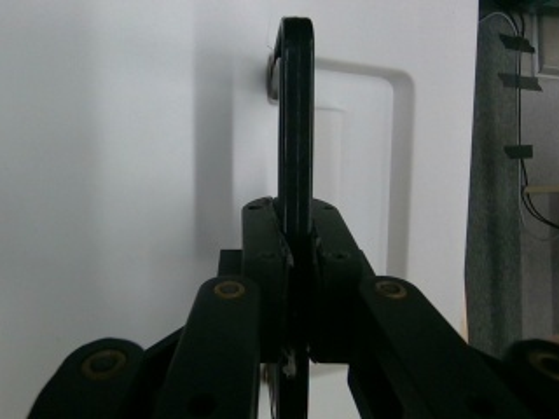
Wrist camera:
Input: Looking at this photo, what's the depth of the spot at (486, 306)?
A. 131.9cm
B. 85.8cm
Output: A
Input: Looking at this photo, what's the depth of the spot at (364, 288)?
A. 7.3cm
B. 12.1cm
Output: A
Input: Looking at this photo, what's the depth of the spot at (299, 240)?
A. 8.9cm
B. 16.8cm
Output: A
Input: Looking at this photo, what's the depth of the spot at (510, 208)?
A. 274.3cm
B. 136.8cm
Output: B
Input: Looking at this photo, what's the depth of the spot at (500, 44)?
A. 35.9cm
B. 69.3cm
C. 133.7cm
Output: C
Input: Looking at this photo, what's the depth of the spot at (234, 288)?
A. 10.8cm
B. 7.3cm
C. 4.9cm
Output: B
